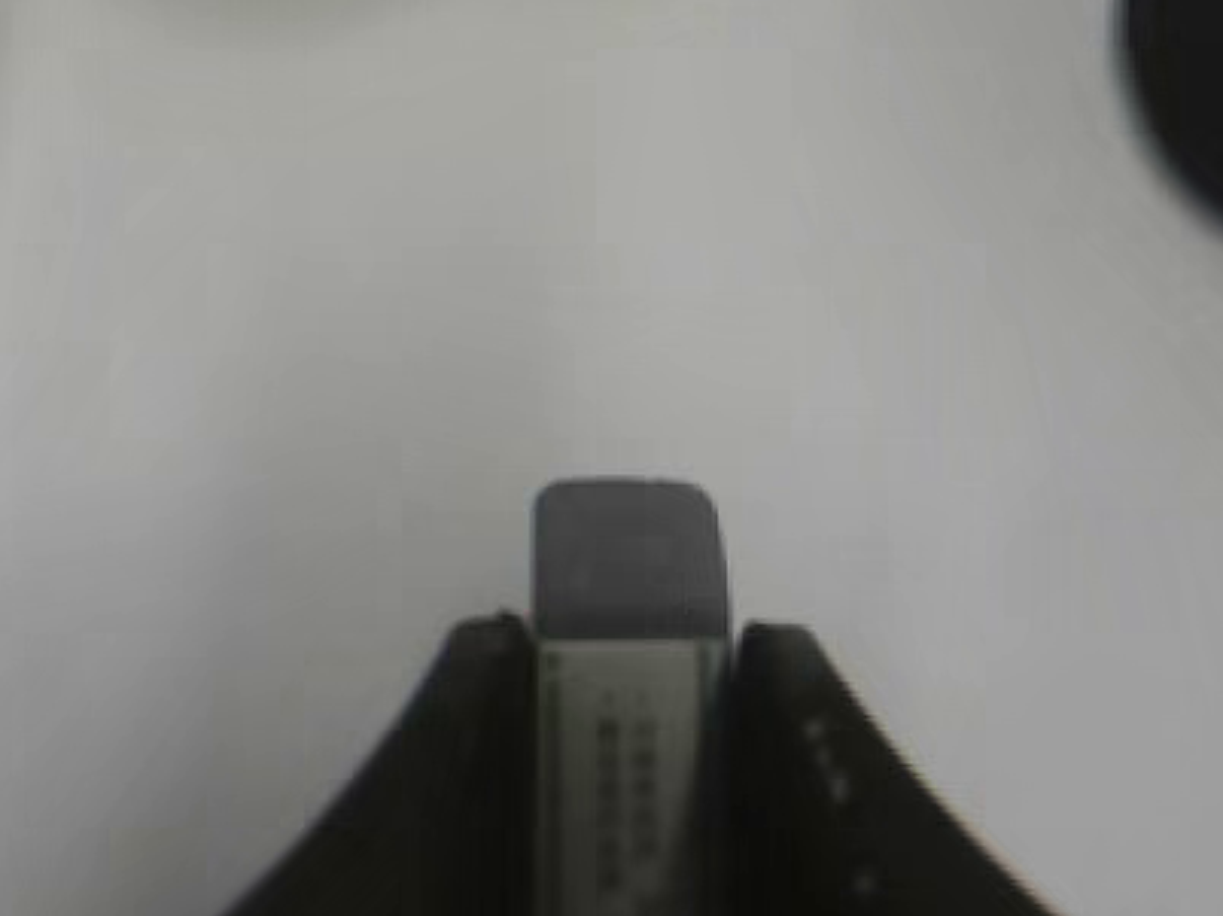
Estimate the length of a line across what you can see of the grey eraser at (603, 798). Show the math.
Real size: about 1.2 cm
Edge pixels: (536, 798), (707, 798)
Apparent size = 707 - 536 = 171 px
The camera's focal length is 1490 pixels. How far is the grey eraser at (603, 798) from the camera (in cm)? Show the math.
Distance from the camera = focal length * real size / apparent size = 1490 * 1.2 / 171 = 10.5 cm
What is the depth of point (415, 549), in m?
0.237
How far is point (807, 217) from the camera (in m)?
0.270
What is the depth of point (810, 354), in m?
0.265
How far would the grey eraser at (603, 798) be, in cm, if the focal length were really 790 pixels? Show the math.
Distance from the camera = focal length * real size / apparent size = 790 * 1.2 / 171 = 5.5 cm
